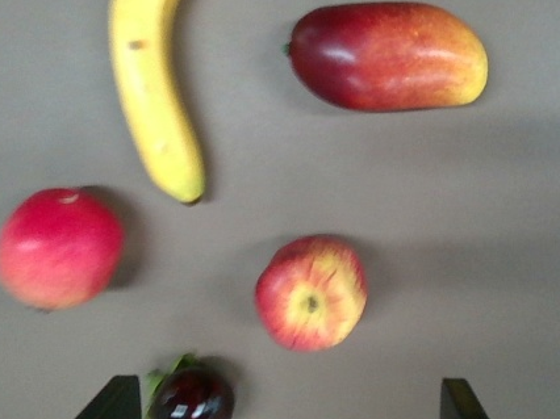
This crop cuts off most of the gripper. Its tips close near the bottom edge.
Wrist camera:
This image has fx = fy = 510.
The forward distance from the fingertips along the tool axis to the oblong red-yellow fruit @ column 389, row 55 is 5 inches.
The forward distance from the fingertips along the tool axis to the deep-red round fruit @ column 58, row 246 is 6 inches.
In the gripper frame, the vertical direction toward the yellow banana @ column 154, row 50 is up.
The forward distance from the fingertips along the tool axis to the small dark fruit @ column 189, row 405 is 7 inches.
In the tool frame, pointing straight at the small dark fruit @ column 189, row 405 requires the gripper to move down.
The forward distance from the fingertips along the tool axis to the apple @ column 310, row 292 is 6 inches.
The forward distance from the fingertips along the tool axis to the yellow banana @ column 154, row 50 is 7 inches.
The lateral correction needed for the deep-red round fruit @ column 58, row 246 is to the left.
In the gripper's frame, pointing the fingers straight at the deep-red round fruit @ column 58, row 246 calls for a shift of 6 inches to the left and 1 inch up.
